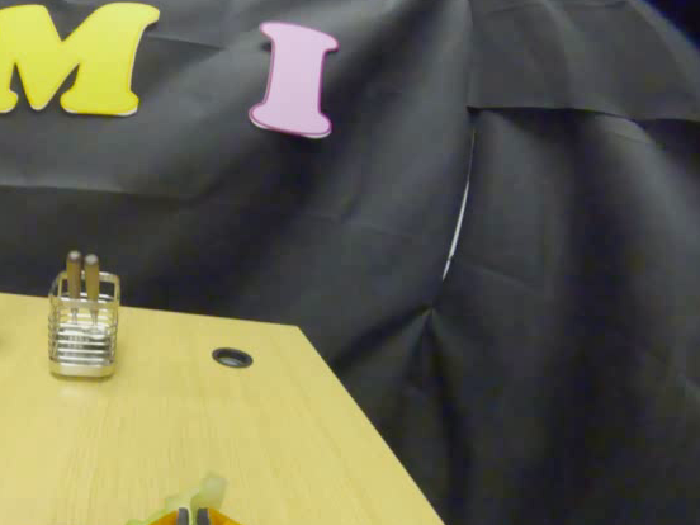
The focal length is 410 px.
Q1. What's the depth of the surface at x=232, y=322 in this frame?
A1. about 26.3 in

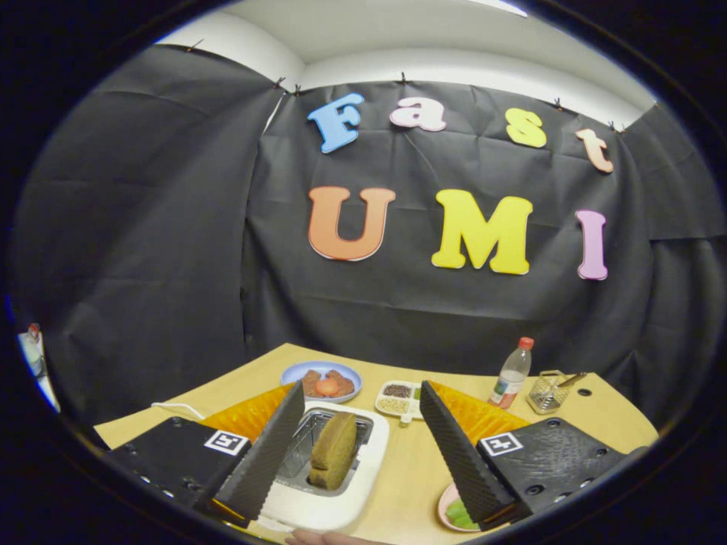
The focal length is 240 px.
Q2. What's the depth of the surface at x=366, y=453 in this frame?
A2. about 6.9 in

